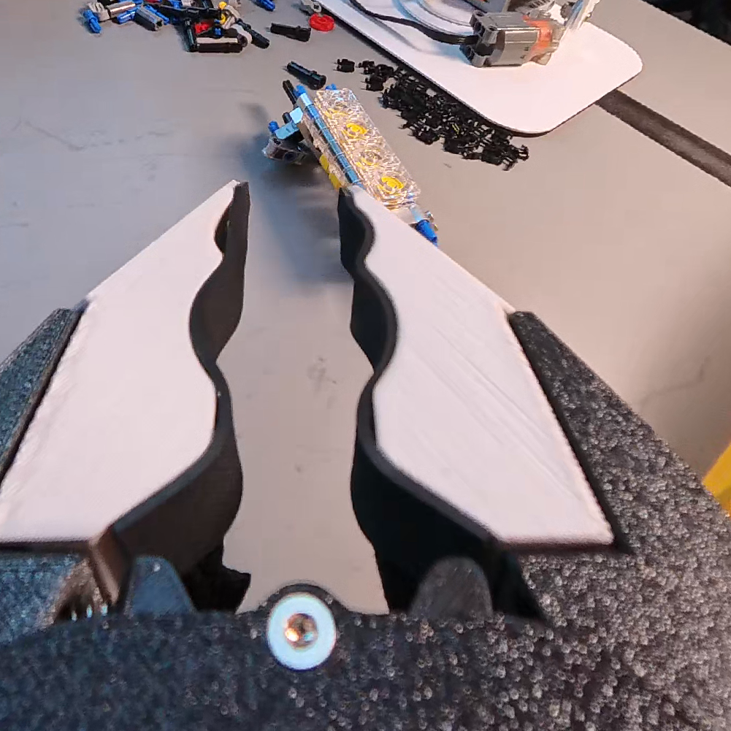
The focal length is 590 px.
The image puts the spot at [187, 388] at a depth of 8.1 centimetres.
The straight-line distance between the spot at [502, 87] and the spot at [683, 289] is 14.9 centimetres.
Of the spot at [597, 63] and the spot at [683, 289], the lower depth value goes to the spot at [683, 289].
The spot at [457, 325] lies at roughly 9.5 centimetres from the camera.
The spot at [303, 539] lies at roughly 18.9 centimetres from the camera.
